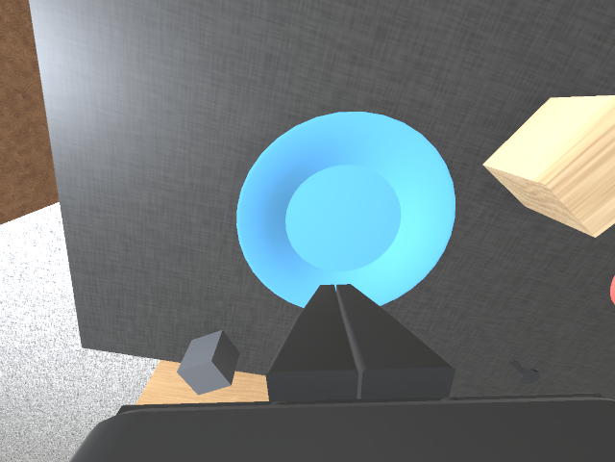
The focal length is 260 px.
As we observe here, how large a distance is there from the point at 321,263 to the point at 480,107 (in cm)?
17.3

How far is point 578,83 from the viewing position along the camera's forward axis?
18.5 cm

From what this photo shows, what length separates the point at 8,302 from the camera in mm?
1161

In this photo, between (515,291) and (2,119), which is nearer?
(515,291)

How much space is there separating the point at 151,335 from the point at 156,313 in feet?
0.109

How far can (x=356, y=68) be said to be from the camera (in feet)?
0.588

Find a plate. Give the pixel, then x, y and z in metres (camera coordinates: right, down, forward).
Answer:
(346, 208), at (0.033, -0.019, 0.218)

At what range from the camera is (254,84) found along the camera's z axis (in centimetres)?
18.2

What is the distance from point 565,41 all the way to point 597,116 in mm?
65

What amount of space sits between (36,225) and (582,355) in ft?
5.067

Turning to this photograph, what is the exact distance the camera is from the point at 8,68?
15.94 inches

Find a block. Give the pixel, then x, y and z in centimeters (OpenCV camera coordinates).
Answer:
(564, 162), at (15.0, -4.0, 15.3)

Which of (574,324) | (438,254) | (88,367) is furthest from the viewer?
(88,367)

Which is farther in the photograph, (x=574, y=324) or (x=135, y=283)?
(x=574, y=324)

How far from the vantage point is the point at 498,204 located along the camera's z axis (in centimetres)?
22.4

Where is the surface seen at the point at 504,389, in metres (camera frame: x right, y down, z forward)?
(0.249, 0.200, 0.331)

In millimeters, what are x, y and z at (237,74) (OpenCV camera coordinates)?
(-48, -107, 179)

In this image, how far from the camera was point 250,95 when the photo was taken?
0.185 metres

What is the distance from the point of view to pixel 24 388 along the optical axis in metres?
1.407
